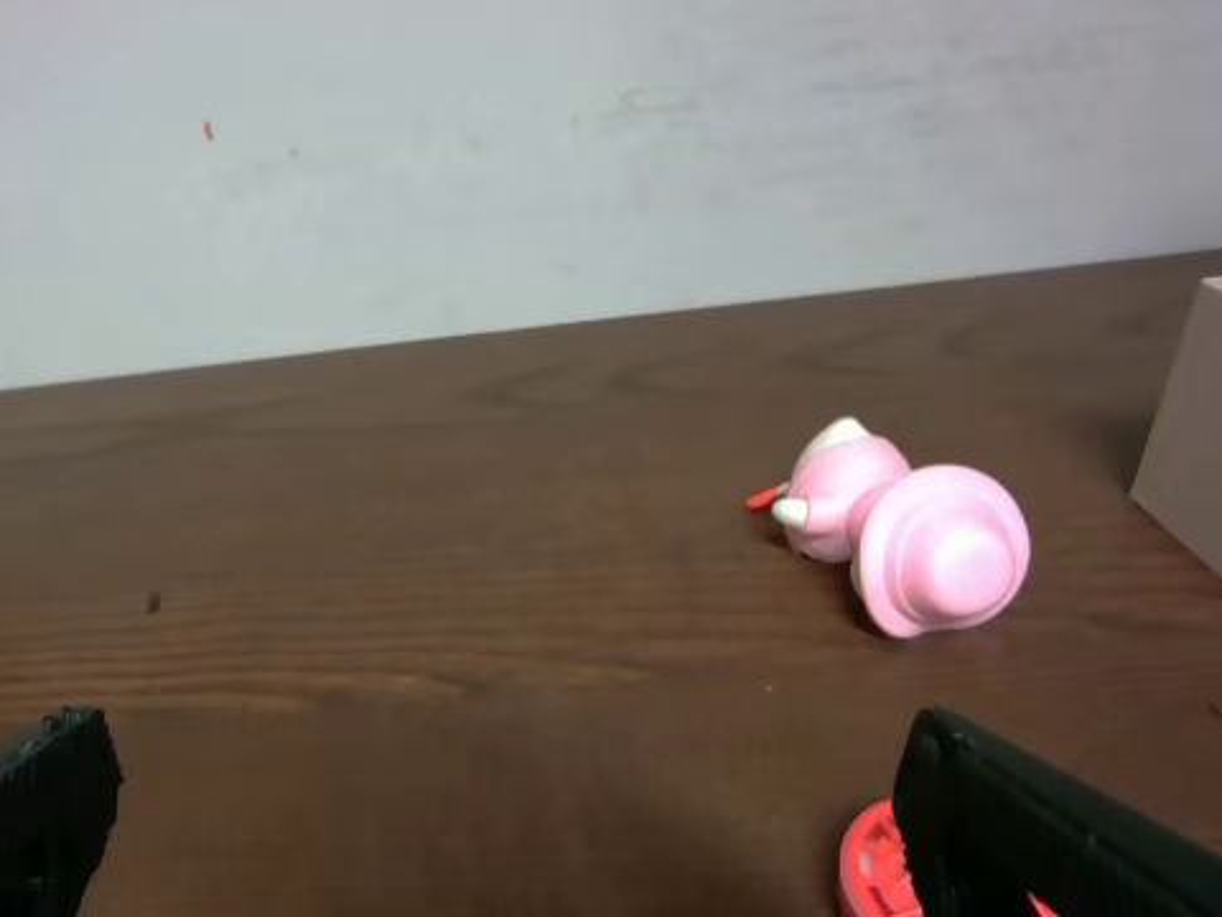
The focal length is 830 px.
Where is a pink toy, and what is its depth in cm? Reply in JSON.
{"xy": [930, 533], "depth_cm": 29.3}
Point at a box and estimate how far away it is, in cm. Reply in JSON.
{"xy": [1218, 475], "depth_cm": 32.5}
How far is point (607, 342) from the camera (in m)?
0.578
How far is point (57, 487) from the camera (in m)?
0.513
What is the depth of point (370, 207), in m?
0.572
